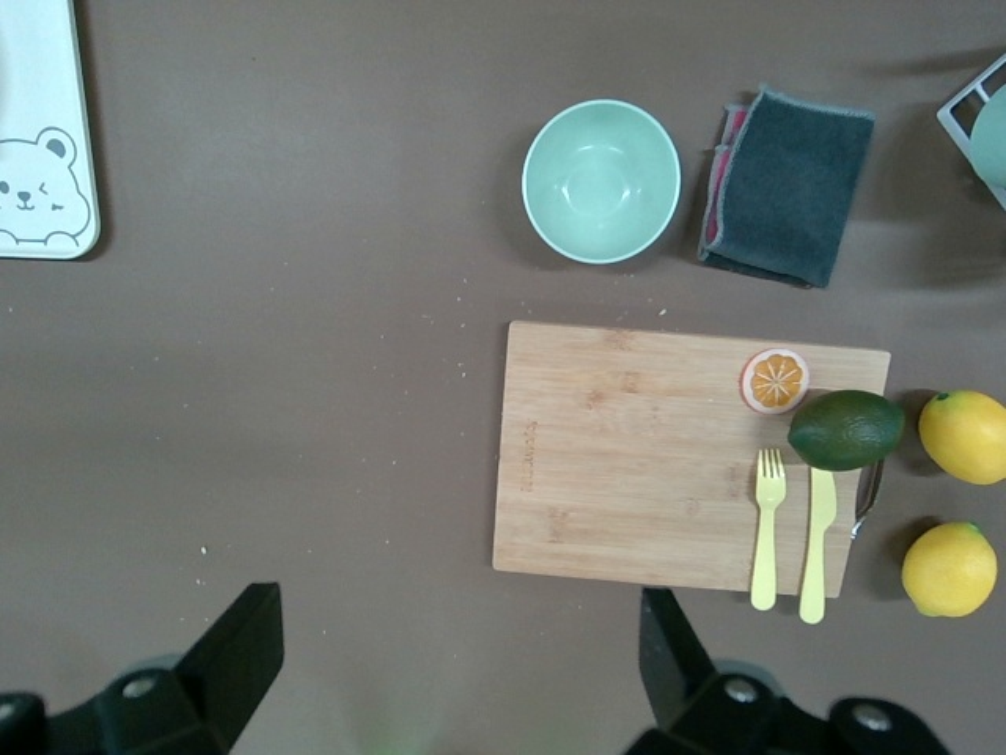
<question>Could you estimate how far the tray located at 47,165 is from the camera in cm?</question>
<answer>Estimated at 52.8 cm.</answer>
<question>Could you estimate how far the blue bowl located at 602,169 is from the camera in cm?</question>
<answer>Estimated at 49.5 cm.</answer>
<question>Could you estimate how far the cutting board located at 631,439 is from the camera in cm?</question>
<answer>Estimated at 54.4 cm.</answer>
